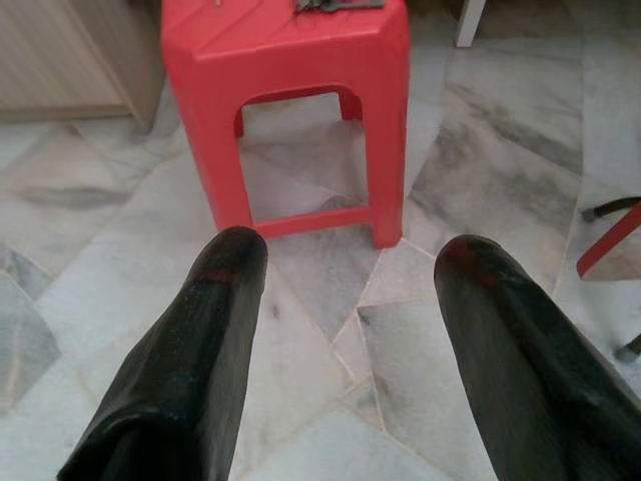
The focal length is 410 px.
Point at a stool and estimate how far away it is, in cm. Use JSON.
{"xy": [290, 51], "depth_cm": 41.4}
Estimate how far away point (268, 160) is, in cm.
90.5
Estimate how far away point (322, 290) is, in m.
0.77
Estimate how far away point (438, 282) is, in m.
0.11
